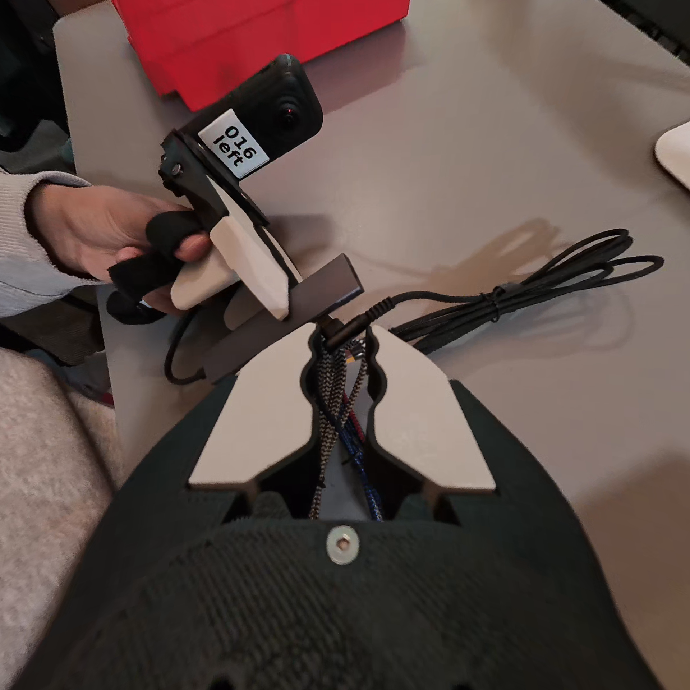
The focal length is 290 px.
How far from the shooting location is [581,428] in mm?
187

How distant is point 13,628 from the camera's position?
5.84 inches

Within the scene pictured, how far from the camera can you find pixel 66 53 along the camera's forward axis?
14.45 inches

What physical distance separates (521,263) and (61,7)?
0.692m

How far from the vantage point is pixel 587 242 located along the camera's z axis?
20.3 cm

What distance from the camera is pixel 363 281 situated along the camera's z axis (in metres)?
0.235

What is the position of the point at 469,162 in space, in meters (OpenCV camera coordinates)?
(0.112, -0.164, 0.261)

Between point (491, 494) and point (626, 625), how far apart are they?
19.1 centimetres

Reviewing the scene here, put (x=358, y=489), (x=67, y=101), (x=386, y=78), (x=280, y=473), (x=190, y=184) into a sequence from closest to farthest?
(x=280, y=473), (x=190, y=184), (x=358, y=489), (x=386, y=78), (x=67, y=101)

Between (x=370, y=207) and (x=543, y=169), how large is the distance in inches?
6.01

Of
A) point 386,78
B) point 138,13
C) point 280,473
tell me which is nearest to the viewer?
point 280,473

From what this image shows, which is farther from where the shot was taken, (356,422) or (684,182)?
(684,182)

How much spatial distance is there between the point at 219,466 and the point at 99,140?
0.423 meters

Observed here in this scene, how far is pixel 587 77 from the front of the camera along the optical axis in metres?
0.278

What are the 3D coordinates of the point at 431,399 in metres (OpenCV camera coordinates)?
(0.026, 0.017, 0.087)

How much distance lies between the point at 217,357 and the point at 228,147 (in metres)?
0.155

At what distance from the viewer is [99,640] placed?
0.040m

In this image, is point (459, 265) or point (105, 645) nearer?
point (105, 645)

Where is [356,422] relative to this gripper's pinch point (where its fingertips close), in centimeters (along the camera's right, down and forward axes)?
(0.8, 5.8, 4.5)

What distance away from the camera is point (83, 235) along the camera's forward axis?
18.1 centimetres

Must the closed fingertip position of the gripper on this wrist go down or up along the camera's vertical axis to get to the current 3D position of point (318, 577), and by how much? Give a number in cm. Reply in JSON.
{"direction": "down", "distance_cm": 4.4}

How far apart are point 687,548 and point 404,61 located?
1.509 feet

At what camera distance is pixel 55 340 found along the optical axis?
41.87 inches

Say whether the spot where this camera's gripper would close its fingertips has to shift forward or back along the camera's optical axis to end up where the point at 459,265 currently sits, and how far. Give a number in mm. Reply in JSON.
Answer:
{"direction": "forward", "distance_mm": 85}

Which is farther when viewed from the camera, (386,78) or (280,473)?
(386,78)

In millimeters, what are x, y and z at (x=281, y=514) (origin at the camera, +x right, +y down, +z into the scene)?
(-13, 34, 58)

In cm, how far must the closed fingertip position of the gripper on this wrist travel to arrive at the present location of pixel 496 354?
12.5
